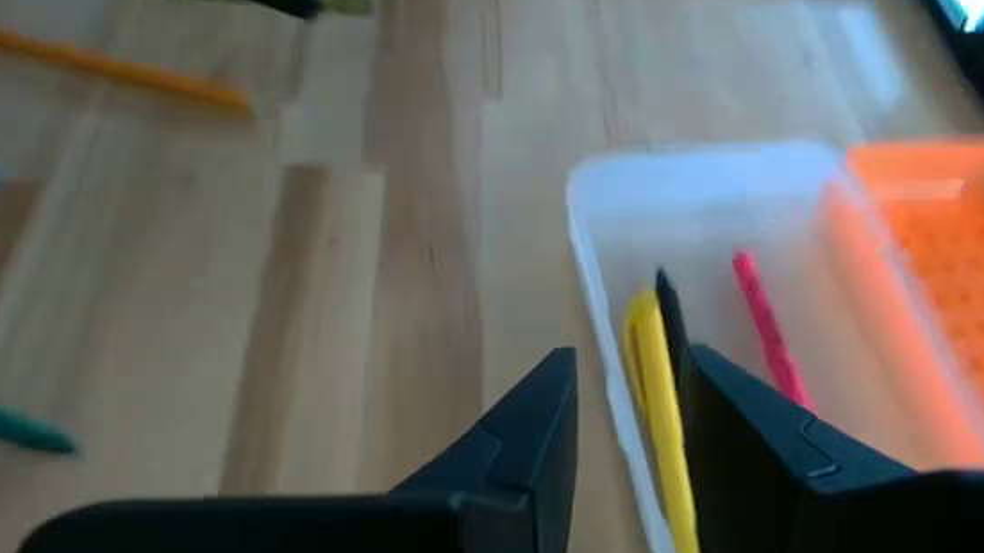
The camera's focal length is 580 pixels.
Prompt: In this view, is the pink marker @ x=770, y=327 located to the left of the fingertips?
Options: Yes | No
Response: No

Prompt: Is the yellow pencil @ x=654, y=377 within 62 millimetres of the gripper's fingertips in a straight line?
Options: Yes | No
Response: No

